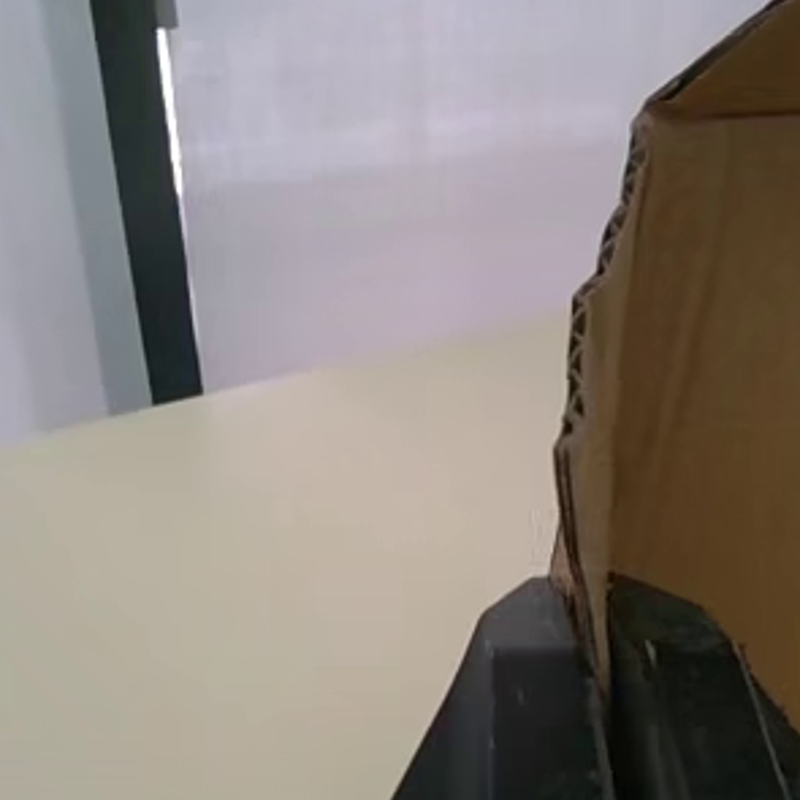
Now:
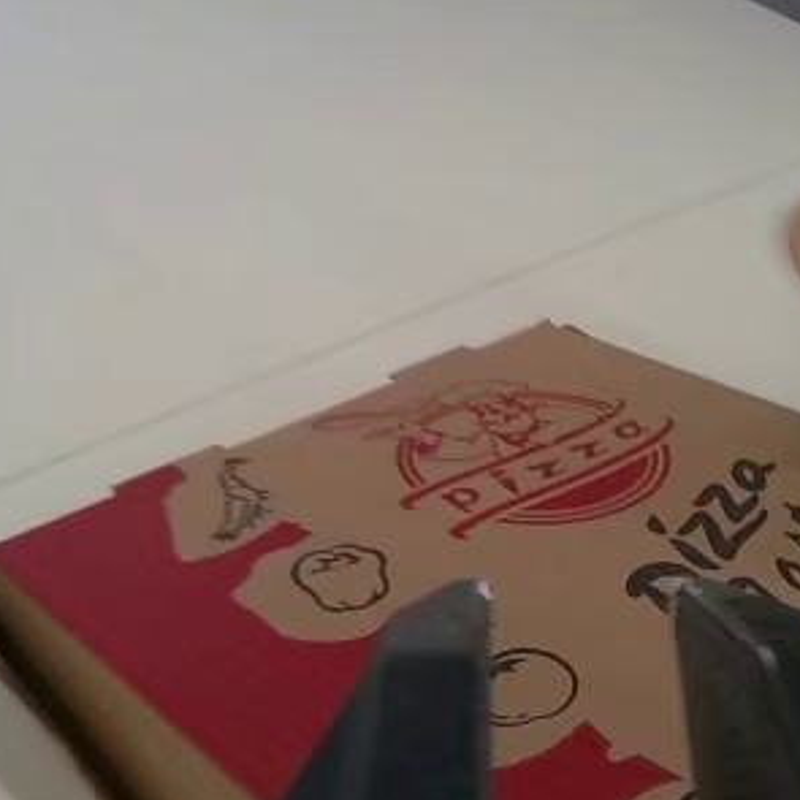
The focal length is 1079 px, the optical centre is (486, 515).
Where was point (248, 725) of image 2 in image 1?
out of view
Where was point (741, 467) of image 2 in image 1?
out of view
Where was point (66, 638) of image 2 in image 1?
out of view
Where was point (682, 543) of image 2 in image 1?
out of view
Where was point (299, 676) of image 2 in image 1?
out of view
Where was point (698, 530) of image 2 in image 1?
out of view
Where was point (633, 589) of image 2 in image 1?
out of view
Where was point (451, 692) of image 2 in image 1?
on the gripper
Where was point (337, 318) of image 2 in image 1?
out of view
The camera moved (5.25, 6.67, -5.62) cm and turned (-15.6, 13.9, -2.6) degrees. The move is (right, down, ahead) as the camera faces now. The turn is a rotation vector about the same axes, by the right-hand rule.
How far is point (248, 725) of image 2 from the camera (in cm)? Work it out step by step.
Match in image 1: out of view, so can't triangulate
Depth ≈ 18.2 cm
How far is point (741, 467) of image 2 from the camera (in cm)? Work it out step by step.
Match in image 1: out of view, so can't triangulate
Depth ≈ 25.8 cm
